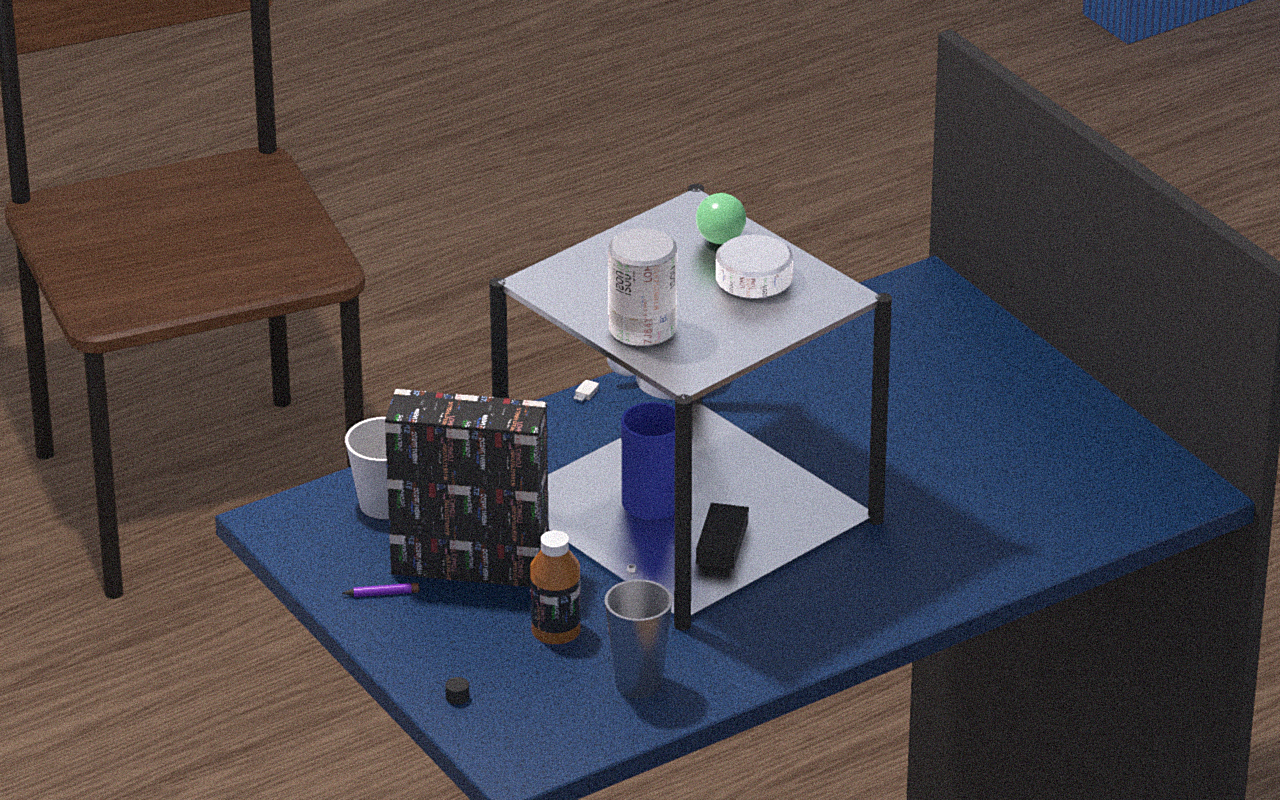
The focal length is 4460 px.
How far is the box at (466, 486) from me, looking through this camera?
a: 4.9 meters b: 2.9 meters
a
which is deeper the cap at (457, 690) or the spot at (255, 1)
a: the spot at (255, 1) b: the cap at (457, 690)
a
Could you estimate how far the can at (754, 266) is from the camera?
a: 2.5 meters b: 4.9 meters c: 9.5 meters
b
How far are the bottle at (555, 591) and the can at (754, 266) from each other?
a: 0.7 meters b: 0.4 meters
b
